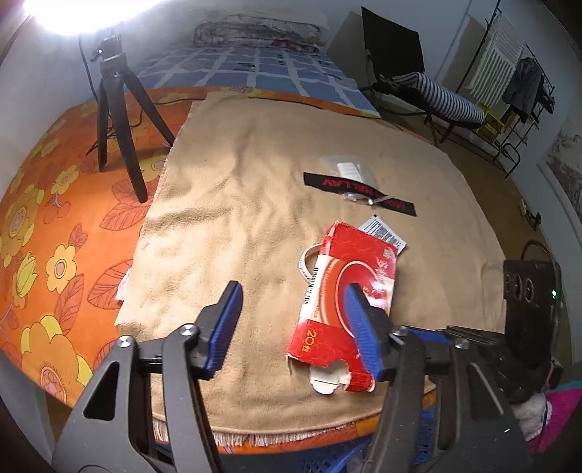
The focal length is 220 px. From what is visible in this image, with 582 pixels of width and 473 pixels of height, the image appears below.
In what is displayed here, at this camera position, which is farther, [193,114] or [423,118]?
[423,118]

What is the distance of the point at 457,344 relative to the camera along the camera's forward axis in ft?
0.215

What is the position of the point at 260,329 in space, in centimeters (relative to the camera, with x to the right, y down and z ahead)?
(-2.7, 8.7, 18.0)

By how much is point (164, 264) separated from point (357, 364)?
201mm

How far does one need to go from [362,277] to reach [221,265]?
0.134 meters

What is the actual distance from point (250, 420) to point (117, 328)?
142mm

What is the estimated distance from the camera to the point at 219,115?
0.335 meters

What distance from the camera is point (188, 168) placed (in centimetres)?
25.5

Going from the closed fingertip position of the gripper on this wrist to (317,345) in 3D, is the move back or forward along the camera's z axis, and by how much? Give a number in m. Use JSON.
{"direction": "forward", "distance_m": 0.036}

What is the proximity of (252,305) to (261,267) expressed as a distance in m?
0.038

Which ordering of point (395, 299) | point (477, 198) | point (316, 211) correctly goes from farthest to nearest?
point (477, 198)
point (316, 211)
point (395, 299)

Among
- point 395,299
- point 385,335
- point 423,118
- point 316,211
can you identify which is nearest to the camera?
point 385,335

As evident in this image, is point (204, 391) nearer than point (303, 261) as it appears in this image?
Yes

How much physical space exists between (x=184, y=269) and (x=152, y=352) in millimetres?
139

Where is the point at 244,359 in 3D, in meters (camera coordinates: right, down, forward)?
(-0.039, 0.109, 0.163)

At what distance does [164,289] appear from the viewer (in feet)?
0.593

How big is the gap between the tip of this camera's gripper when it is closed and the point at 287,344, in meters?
0.081

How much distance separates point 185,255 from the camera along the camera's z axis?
0.665ft

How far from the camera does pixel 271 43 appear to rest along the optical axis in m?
0.922

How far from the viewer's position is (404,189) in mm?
342

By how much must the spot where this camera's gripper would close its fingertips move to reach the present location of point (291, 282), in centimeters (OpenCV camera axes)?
(0.0, 1.6, 8.1)

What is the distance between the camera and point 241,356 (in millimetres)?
164

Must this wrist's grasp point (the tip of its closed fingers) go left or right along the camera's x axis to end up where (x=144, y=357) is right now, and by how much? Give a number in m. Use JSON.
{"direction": "left", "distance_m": 0.056}

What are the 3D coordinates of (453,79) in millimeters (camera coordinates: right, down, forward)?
(1591, -1480, 1383)

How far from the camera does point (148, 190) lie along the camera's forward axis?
0.248 meters

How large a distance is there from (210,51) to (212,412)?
121.9cm
